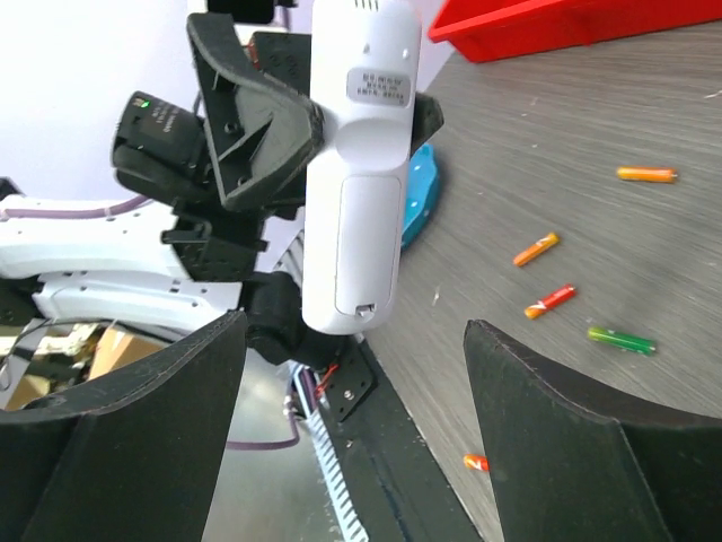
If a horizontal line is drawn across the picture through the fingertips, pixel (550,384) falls below it.
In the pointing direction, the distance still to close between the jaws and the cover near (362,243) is 0.044 m.
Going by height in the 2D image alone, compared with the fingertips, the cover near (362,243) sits higher.
